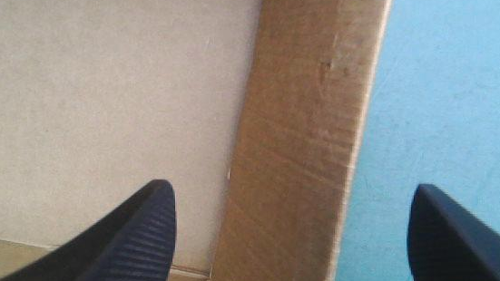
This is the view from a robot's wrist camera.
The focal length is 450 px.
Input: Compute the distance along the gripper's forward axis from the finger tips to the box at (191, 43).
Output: That'd be 142 mm.
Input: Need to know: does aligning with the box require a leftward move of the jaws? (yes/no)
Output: yes
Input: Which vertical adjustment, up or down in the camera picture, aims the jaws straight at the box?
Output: It's up.
